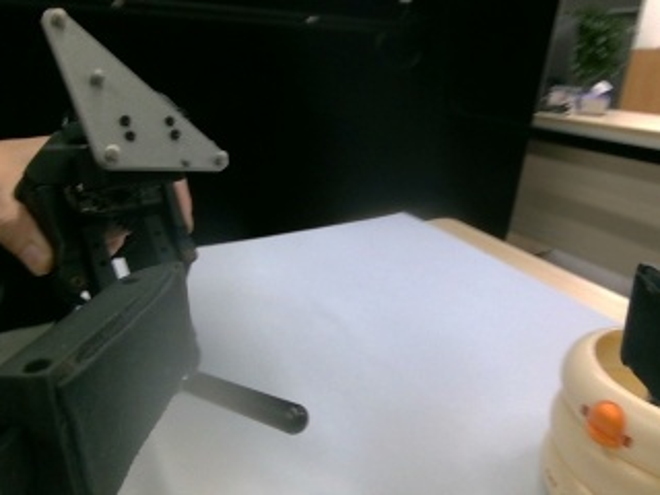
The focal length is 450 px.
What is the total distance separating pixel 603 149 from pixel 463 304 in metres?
0.909

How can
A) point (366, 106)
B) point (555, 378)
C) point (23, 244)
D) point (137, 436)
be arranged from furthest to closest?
point (366, 106) > point (555, 378) > point (23, 244) > point (137, 436)

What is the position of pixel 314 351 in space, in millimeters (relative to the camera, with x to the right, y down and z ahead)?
(-13, 94, 407)

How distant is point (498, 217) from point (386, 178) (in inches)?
17.12

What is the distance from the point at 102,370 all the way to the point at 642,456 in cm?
23.9

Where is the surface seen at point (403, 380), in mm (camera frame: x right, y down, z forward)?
(62, 111, 369)

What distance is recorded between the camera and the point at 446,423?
0.324 meters

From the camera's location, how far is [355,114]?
58.55 inches

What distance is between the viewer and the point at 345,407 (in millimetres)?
343

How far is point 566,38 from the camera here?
2131 millimetres

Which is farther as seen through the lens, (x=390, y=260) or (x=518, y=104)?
(x=518, y=104)

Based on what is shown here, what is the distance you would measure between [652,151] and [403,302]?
2.990ft

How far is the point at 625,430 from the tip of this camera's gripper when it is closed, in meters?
0.173

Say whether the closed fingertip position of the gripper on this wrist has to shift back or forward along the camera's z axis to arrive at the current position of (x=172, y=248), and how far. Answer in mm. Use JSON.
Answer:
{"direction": "forward", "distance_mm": 154}

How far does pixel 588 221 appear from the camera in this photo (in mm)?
1539

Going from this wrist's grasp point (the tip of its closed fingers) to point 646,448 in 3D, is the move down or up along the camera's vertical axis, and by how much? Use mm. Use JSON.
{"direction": "down", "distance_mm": 88}

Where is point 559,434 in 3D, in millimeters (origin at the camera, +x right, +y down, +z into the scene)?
(133, 108, 247)

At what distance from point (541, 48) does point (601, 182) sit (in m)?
0.526

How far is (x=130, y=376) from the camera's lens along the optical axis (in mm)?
70

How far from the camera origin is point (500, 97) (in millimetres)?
1423

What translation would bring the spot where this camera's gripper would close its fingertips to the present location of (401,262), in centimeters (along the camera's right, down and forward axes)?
(7.6, 1.4, 46.9)

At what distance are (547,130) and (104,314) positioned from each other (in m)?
1.405

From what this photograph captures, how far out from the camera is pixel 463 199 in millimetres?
1573

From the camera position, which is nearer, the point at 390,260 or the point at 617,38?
the point at 390,260

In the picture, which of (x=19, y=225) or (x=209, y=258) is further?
(x=209, y=258)

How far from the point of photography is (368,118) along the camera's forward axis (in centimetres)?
151.3

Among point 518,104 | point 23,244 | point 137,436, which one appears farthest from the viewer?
point 518,104
